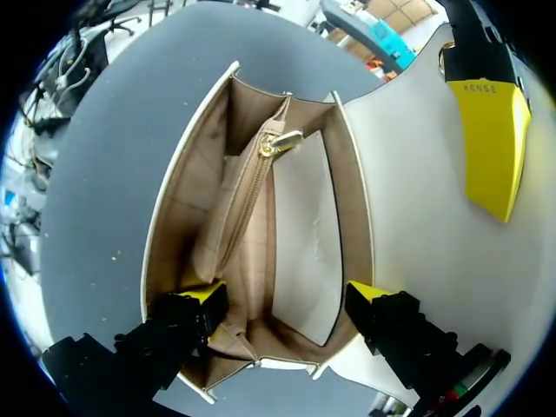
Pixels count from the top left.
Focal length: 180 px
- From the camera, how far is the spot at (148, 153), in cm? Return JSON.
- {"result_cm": 14.6}
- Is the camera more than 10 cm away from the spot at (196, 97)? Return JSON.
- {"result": true}
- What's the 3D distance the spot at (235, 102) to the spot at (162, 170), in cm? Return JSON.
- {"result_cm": 11.4}
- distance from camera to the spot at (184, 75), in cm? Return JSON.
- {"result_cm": 16.6}
